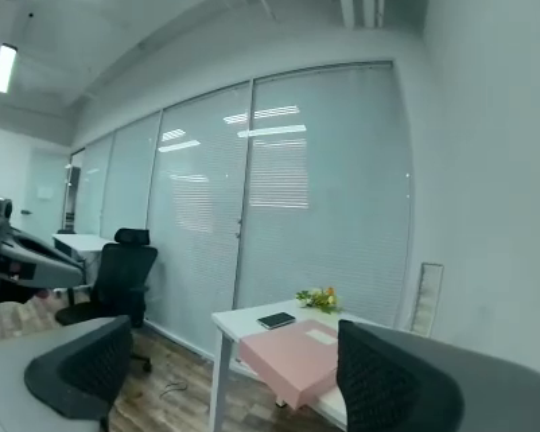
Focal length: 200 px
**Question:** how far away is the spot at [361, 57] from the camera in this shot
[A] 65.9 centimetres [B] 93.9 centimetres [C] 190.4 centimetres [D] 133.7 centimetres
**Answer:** D

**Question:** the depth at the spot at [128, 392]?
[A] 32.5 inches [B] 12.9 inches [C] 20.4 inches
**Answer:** A

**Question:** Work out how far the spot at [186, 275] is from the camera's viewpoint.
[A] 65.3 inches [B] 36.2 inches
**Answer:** A

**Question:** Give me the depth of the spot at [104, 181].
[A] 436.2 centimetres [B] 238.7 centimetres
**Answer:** B

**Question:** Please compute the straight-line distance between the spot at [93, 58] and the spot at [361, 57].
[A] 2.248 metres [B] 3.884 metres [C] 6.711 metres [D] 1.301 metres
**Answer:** B

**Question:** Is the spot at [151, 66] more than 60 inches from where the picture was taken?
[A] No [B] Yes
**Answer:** B

